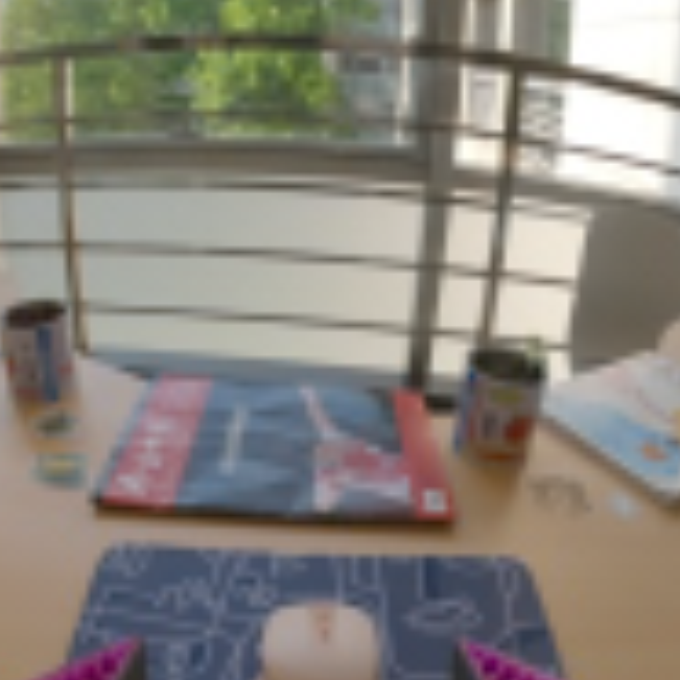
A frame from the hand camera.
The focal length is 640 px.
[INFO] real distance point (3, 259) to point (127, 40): 2.9 feet
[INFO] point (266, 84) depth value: 5.9 feet
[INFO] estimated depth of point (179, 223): 6.3 feet
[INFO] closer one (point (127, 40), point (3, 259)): point (127, 40)
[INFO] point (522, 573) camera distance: 1.4 feet
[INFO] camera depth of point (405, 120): 5.8 feet
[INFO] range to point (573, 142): 6.0 feet
